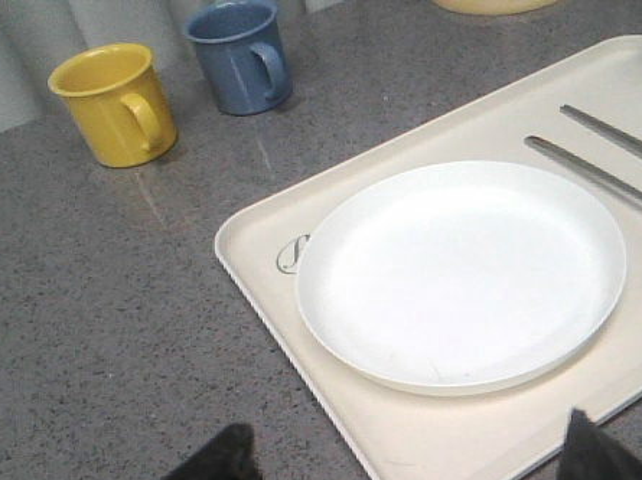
> Which way, left or right in the camera view, would the yellow mug @ x=108, y=87 need to slide to close the horizontal gap with the blue mug @ x=234, y=36?
(a) left (b) right
b
> Would it be a mistake to describe the yellow mug @ x=108, y=87 as being to the right of the blue mug @ x=234, y=36 in this photo?
(a) no (b) yes
b
> Which of the image's two halves, right or left, should you print if you want the part of the tray @ x=439, y=454 out of the print?
(a) right (b) left
b
